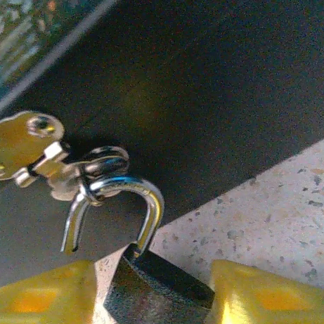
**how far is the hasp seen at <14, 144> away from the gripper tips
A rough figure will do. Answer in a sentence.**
The gap from the gripper tips to the hasp seen at <14, 144> is around 0.06m.

